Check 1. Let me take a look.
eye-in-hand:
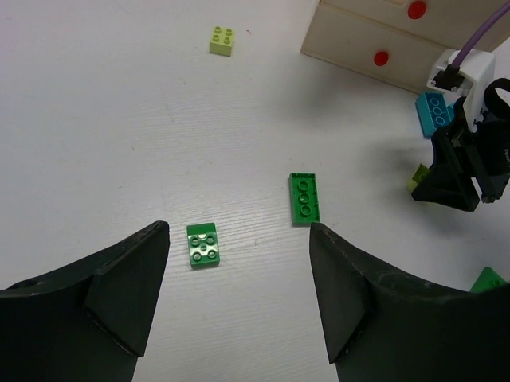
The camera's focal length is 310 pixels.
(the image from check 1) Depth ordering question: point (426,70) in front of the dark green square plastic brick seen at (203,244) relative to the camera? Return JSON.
{"result": false}
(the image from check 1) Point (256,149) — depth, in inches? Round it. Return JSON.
{"result_in": 16}
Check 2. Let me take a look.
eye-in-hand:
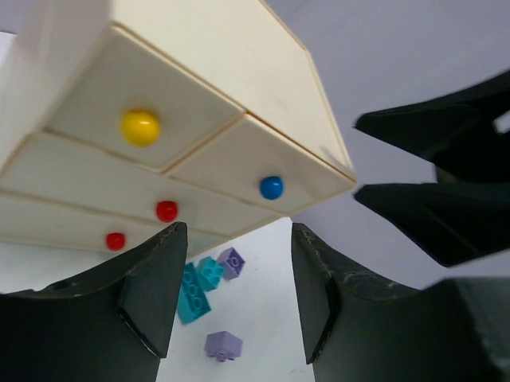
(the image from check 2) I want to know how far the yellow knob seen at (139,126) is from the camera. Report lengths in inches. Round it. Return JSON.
{"result_in": 6}
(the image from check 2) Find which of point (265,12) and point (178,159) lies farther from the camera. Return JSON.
{"result": "point (265,12)"}
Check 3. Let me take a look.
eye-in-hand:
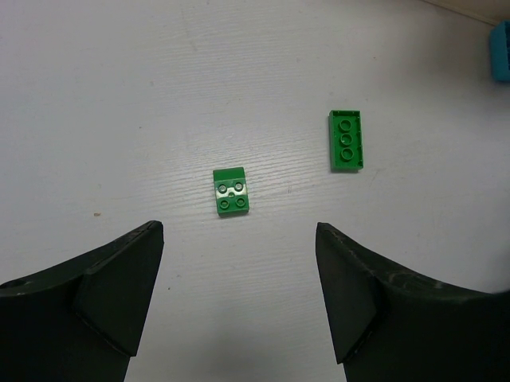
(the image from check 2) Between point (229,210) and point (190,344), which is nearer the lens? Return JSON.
{"result": "point (229,210)"}
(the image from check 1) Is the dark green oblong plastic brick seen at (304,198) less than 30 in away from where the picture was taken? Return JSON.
{"result": true}
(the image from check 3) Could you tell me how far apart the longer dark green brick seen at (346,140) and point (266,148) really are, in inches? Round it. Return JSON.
{"result_in": 3}
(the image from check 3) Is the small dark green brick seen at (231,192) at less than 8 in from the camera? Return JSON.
{"result": false}
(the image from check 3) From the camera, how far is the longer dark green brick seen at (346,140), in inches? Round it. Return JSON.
{"result_in": 13}
